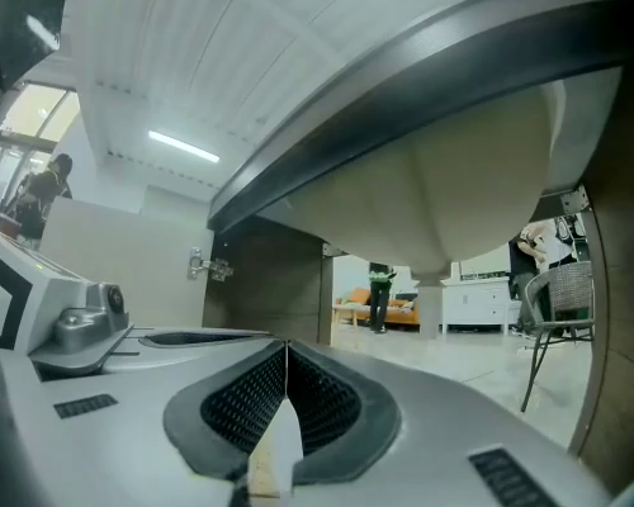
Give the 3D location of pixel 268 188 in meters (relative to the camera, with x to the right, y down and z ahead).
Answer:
(-0.063, -0.087, 0.238)

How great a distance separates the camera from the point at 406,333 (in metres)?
2.778

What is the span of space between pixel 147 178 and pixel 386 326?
18.495ft

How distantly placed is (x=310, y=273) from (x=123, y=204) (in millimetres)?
4431

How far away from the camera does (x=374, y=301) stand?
2.948m

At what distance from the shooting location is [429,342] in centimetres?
214.6

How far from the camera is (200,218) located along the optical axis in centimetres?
388.5

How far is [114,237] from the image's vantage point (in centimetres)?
23.6

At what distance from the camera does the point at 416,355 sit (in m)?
1.664

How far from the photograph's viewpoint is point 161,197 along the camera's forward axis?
10.642 feet

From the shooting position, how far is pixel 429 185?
0.622 feet

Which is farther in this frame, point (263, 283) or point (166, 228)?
point (263, 283)

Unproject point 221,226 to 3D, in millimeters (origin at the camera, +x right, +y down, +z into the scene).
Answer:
(-200, -57, 366)

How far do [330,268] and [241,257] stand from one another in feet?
1.116

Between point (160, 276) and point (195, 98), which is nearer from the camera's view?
point (160, 276)

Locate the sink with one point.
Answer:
[476, 190]

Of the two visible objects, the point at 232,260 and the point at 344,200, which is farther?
the point at 232,260

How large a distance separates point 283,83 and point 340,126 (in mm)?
2522
